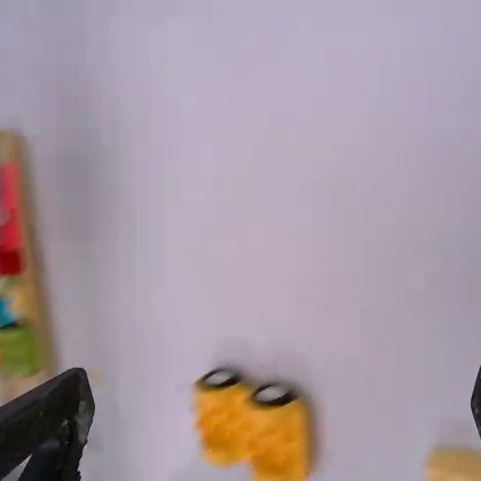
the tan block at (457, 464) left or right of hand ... right
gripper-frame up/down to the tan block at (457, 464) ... down: 10.9 cm
